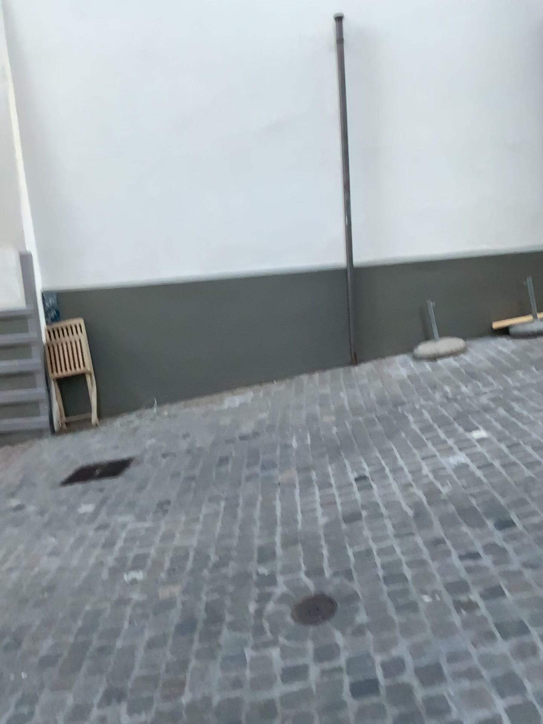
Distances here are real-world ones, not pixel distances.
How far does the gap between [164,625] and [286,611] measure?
0.51 metres

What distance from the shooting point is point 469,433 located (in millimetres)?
3625

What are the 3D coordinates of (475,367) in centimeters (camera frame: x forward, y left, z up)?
(491, -167, -11)

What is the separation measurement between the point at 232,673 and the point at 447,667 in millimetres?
725

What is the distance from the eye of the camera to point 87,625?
257 cm

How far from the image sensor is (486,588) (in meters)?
2.22

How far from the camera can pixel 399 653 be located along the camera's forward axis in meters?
2.01

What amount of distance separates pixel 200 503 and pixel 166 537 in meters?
0.38

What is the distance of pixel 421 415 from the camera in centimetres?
414

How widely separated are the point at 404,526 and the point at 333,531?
0.33m

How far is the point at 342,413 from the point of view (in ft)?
15.2

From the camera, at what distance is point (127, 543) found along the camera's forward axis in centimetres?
325

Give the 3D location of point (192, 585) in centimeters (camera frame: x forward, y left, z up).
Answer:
(269, 35, -103)

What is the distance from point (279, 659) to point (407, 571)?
0.64 m

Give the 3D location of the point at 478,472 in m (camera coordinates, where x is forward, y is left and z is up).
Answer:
(3.09, -1.07, -0.61)

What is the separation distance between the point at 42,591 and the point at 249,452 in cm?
169

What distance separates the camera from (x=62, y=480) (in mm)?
4547

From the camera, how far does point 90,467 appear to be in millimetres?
4770
